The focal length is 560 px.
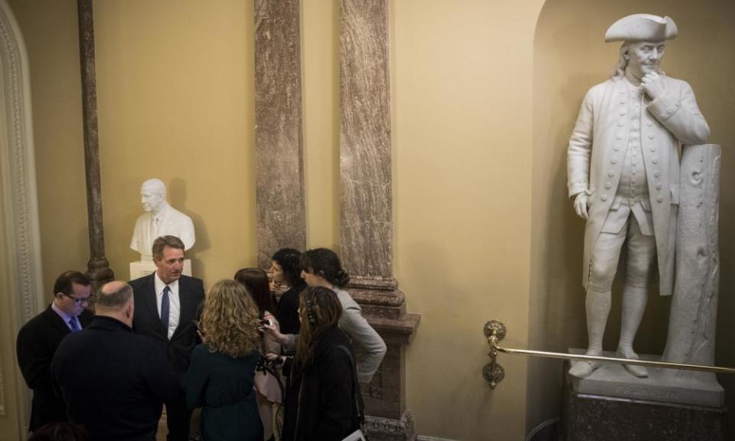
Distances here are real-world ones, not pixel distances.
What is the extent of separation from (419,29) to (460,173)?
41.7 inches

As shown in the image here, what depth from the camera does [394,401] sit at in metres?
4.05

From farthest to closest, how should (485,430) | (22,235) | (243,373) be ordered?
(22,235), (485,430), (243,373)

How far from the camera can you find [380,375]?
407 cm

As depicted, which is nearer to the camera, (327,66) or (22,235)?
(327,66)

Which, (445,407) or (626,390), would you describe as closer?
(626,390)

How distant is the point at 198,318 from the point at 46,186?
279cm

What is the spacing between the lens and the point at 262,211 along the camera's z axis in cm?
437

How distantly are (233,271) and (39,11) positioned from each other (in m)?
2.85

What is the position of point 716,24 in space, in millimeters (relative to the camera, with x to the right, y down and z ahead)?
(2445, -1372, 3896)

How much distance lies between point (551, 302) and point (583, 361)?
2.49 ft

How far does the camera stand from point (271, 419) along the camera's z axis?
307 cm

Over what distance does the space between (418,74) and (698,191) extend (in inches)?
76.4

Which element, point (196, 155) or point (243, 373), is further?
point (196, 155)

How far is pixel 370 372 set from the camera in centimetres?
294

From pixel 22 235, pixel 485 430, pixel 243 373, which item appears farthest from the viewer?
pixel 22 235

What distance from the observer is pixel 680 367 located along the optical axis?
10.5 feet

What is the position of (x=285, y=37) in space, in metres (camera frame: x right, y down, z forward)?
(-0.61, -1.38, 4.18)

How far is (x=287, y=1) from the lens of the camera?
4160 millimetres

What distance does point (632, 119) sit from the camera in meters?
3.43

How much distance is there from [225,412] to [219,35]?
3.14 m

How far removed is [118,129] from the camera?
491cm

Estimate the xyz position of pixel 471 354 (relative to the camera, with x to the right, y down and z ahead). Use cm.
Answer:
(76, 98, 406)
